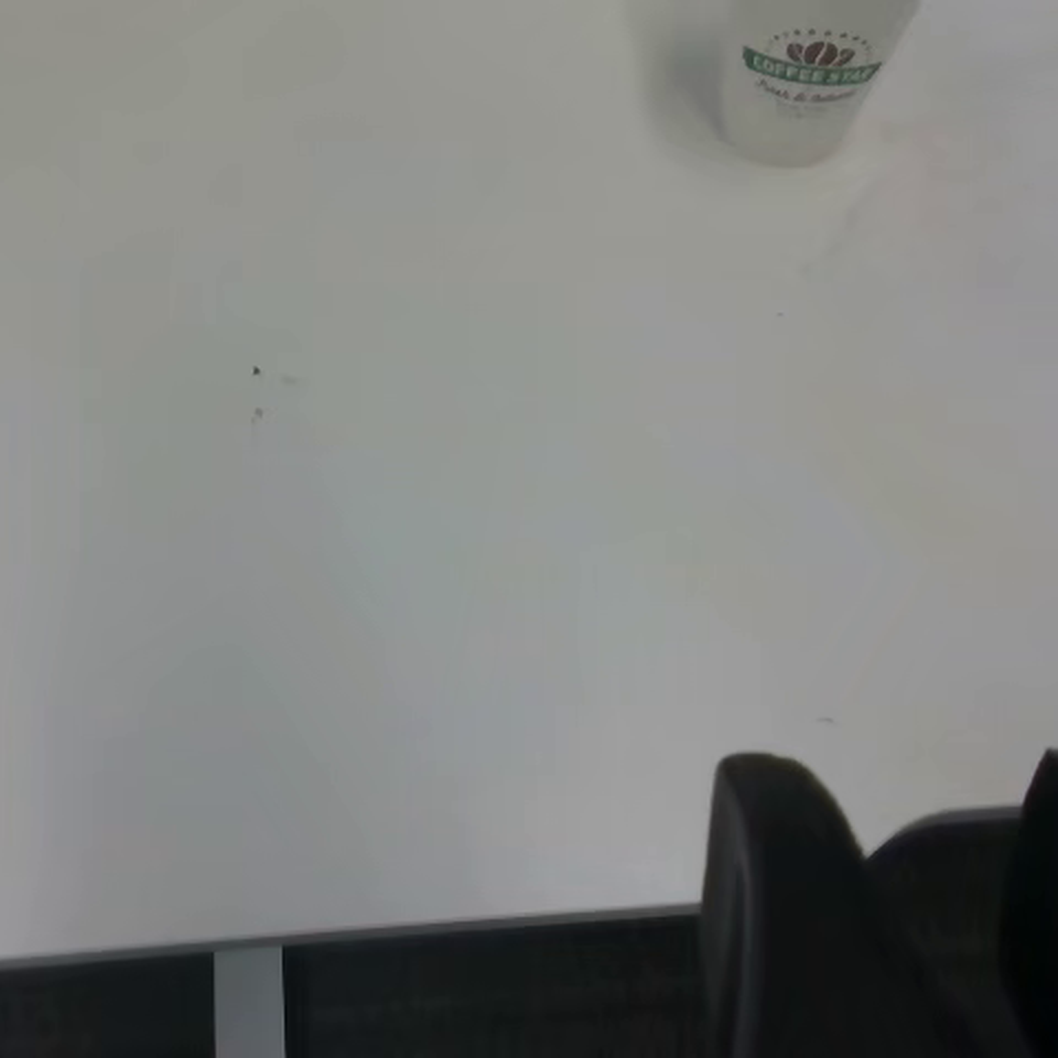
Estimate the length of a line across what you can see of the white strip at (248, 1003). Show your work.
True size ≈ 5.9 cm
Opposite edges: (217, 1004), (283, 1002)
Apparent size = √((283 − 217)² + (1004 − 1002)²) = 66 px
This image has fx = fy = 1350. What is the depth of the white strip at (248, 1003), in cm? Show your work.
Depth = focal length × true size ÷ apparent size = 1350 × 5.9 ÷ 66 = 120.7 cm
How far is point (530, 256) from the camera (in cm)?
59.1
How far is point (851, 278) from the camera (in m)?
0.583
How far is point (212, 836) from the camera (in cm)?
47.5
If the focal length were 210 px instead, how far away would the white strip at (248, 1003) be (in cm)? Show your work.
Depth = focal length × true size ÷ apparent size = 210 × 5.9 ÷ 66 = 18.8 cm
